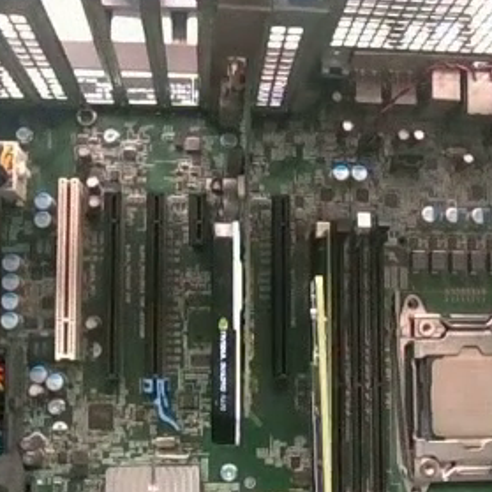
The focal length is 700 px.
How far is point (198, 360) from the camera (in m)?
0.343
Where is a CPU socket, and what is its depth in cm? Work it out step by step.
Location: (469, 424)
Opposite edges: (465, 315), (473, 481)
Size in the image = sqrt((473 - 465)^2 + (481 - 315)^2) = 166 px
True size: about 8.3 cm
Depth = focal length * true size / size in the image = 700 * 8.3 / 166 = 35.0 cm
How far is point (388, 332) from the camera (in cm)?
35.6
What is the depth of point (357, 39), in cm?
31.6
